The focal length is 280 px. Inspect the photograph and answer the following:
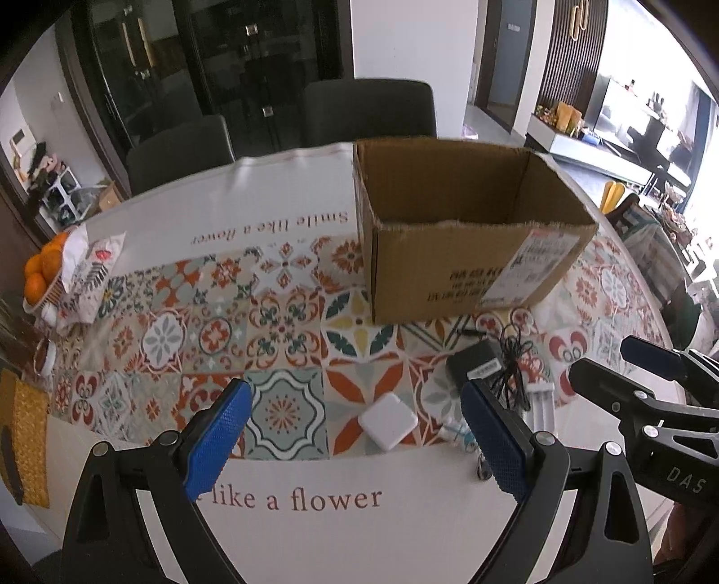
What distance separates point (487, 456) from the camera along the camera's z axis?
8.3 cm

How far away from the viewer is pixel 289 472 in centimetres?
23.8

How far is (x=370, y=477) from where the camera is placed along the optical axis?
0.234 metres

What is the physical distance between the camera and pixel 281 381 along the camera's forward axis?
289 mm

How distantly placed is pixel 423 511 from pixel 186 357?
1.085 feet

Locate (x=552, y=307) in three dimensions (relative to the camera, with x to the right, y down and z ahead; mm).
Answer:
(277, 2, 320)

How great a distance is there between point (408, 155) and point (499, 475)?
0.308 metres

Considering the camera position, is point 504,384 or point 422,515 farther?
point 504,384

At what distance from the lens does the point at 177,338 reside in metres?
0.318

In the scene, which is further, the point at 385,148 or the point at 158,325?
the point at 158,325

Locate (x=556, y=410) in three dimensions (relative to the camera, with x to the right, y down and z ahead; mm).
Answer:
(239, 126, 250)

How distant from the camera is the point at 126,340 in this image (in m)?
0.318

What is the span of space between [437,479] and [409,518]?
0.050 m

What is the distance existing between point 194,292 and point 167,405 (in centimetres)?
16.8

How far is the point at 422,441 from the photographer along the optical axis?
251mm

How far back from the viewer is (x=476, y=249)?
0.684 ft

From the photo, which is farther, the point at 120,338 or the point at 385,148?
the point at 120,338

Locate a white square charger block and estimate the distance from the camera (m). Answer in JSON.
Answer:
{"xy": [387, 425], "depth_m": 0.235}
